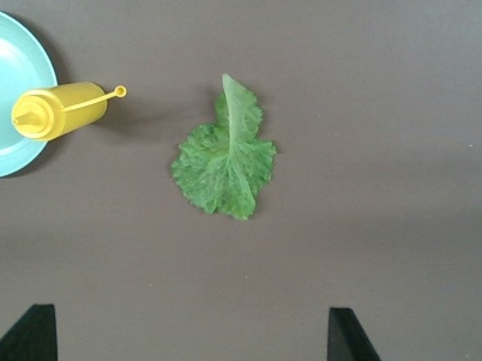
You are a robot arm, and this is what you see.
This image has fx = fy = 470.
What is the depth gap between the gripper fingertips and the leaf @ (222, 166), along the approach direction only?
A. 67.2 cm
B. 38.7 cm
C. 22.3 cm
B. 38.7 cm
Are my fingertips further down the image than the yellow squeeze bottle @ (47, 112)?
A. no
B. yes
B. yes
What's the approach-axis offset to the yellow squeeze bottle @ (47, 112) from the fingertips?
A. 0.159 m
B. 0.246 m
B. 0.246 m
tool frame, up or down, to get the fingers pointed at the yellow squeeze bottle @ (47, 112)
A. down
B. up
B. up
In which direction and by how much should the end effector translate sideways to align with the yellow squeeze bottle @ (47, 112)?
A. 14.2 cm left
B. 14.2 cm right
A. 14.2 cm left
